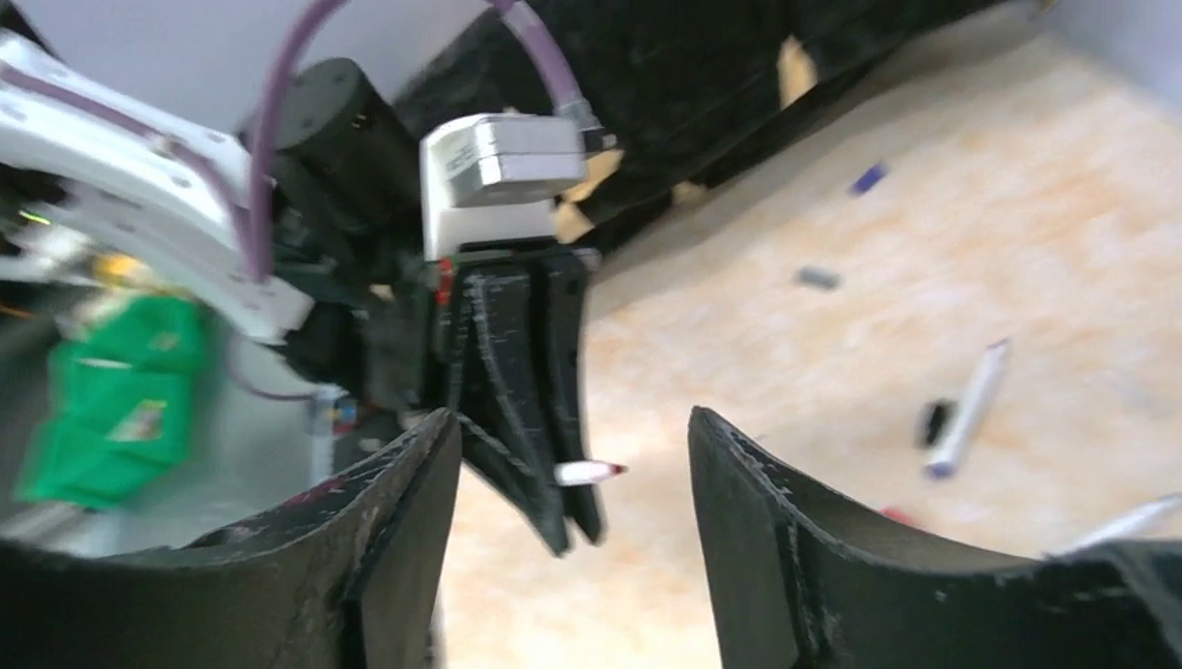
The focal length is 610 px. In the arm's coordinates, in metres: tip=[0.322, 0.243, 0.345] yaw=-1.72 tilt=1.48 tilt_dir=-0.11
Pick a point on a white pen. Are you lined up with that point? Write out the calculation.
White pen: at (954, 442)
Where the gripper would land if it went straight down: (782, 629)
Error right in the picture ≈ 0.134 m
Error up in the picture ≈ 0.104 m
Picture right, in the arm's axes = (cos(yaw), sin(yaw)) = (cos(-1.72), sin(-1.72)) = (-0.149, -0.989)
Picture up, in the arm's axes = (-sin(yaw), cos(yaw)) = (0.989, -0.149)
Move = error right * picture right + error up * picture up = 0.134 * (-0.149, -0.989) + 0.104 * (0.989, -0.149) = (0.083, -0.148) m
Target = tip + move = (0.322, 0.243) + (0.083, -0.148) = (0.405, 0.095) m
Length of the move = sqrt(0.083^2 + (-0.148)^2) = 0.170 m
Lined up (within 0.02 m)? 0.170 >= 0.02, so no
